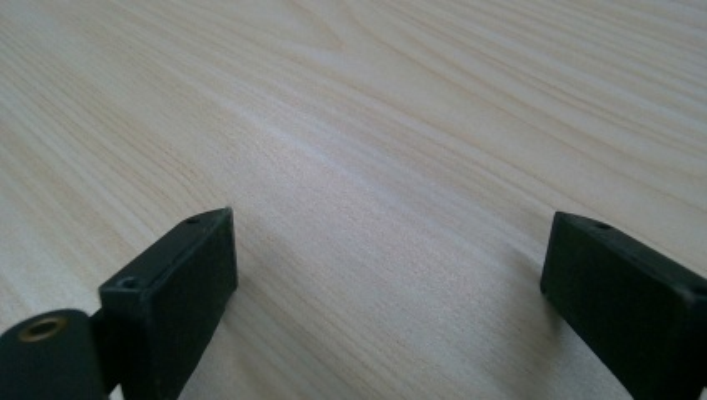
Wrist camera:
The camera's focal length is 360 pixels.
[request] Looking at this photo, is pixel (527, 192) or pixel (441, 52) farther from where the picture was taken?
[reply] pixel (441, 52)
[request] What's the range from the camera to pixel (282, 204)?
[reply] 11 centimetres
[request] Compare the depth of pixel (429, 129) and pixel (239, 47); which is closer to the camera?
[reply] pixel (429, 129)
[request] Could you work out the distance between pixel (441, 52) and pixel (429, 129)?
[reply] 4 centimetres
[request] How far away from the viewer does pixel (381, 234) sit?
[reply] 11 centimetres
[request] How far into the scene is pixel (467, 159), counting from the camera?
[reply] 12 centimetres
[request] dist pixel (282, 204) to pixel (239, 47)?
[reply] 8 centimetres
